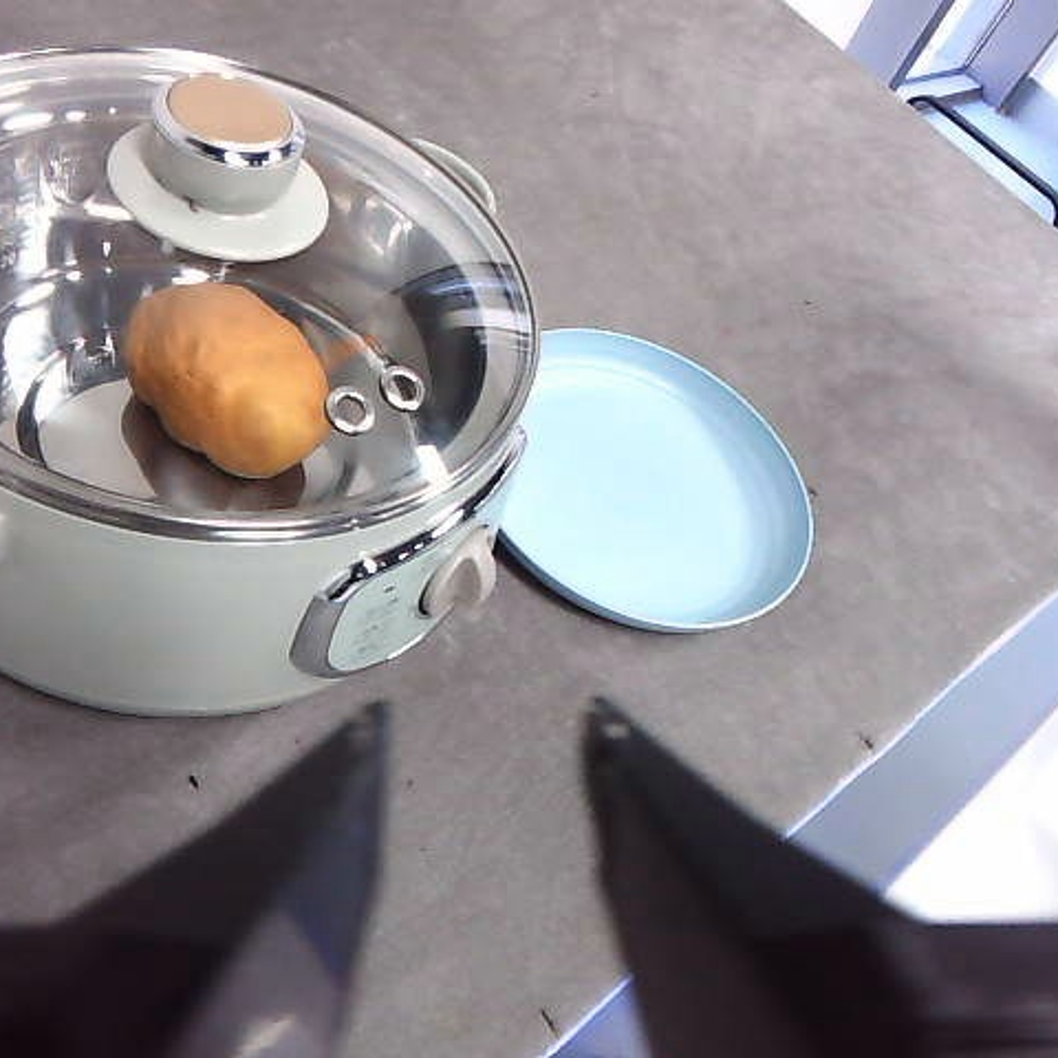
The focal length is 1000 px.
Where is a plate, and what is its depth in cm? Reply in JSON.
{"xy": [660, 501], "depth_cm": 54.3}
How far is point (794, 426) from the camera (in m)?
0.628
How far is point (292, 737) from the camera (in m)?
0.407
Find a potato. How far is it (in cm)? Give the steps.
Pixel: (230, 373)
Edges: (147, 295), (308, 455)
Apparent span = sqrt((308 - 147)^2 + (455 - 295)^2) = 227 px
Actual span ≈ 9.2 cm
Depth = focal length * actual span / apparent span = 1000 * 9.2 / 227 = 40.5 cm
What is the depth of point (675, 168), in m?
0.770
